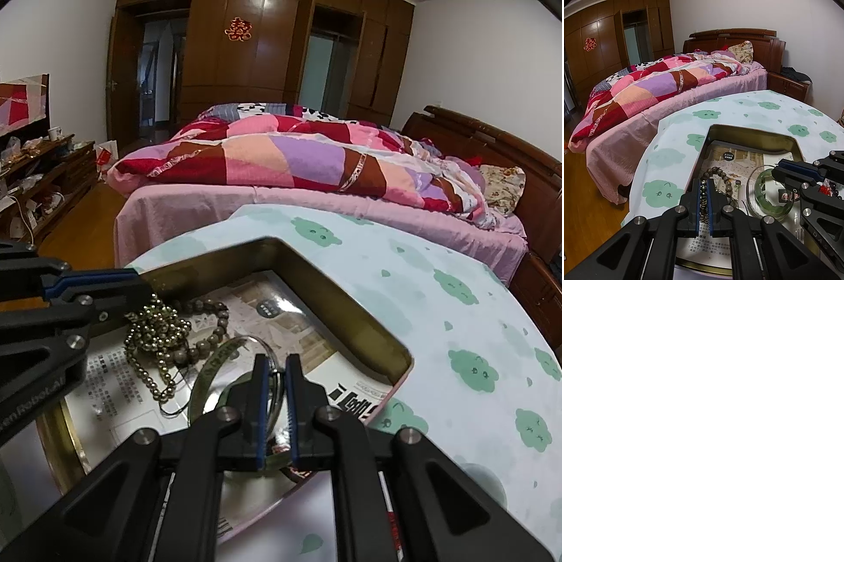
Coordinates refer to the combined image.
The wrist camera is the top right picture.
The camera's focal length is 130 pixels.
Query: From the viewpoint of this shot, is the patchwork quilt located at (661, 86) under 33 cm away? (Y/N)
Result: N.
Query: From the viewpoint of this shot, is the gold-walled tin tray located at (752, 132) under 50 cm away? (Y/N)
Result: Y.
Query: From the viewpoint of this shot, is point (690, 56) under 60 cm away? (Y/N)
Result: N.
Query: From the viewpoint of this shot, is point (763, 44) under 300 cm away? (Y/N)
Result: Y.
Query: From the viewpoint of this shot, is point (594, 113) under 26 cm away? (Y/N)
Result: N.
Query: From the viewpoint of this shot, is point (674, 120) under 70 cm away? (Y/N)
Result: Y.
